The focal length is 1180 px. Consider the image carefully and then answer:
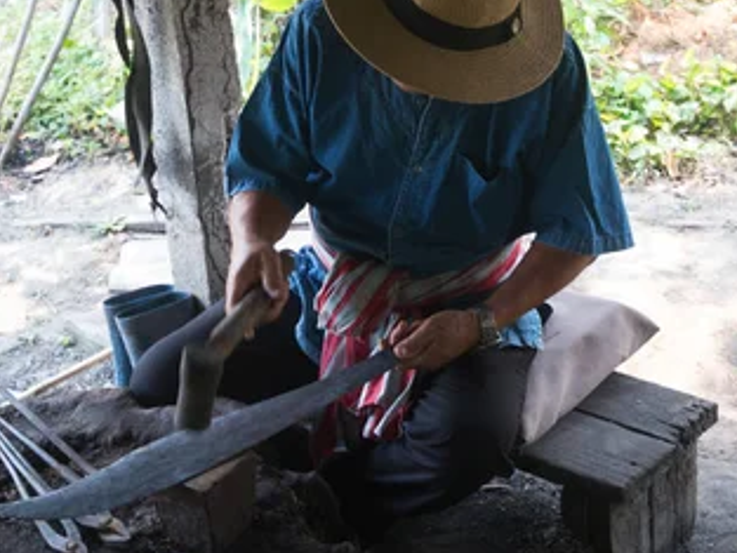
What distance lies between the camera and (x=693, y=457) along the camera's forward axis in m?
2.56

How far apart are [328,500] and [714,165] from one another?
11.0 feet

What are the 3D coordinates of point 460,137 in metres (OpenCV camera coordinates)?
(0.18, -0.27, 2.30)

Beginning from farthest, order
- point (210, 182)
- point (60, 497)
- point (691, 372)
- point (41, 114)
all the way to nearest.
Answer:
point (41, 114) → point (691, 372) → point (210, 182) → point (60, 497)

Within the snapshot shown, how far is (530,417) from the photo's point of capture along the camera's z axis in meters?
2.41

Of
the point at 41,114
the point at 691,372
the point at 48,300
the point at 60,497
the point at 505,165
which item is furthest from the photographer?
the point at 41,114

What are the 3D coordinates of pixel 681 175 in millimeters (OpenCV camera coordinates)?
(1359, -439, 5105)

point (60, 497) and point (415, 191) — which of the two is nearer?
point (60, 497)

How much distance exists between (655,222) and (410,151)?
8.56ft

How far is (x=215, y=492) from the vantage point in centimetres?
189

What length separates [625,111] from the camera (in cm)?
538

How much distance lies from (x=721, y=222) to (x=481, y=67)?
9.56 ft

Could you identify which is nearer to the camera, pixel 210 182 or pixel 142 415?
pixel 142 415

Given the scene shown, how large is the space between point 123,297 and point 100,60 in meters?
3.19

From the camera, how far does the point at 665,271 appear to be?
14.1ft

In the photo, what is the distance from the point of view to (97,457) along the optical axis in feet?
7.45

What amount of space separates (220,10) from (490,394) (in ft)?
3.97

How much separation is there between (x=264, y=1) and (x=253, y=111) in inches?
96.2

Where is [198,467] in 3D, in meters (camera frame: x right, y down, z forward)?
(-0.27, 0.31, 1.90)

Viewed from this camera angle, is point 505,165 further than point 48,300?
No

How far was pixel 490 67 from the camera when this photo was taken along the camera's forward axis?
6.75 feet

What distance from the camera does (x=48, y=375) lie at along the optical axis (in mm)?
3789

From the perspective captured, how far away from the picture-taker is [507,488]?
116 inches
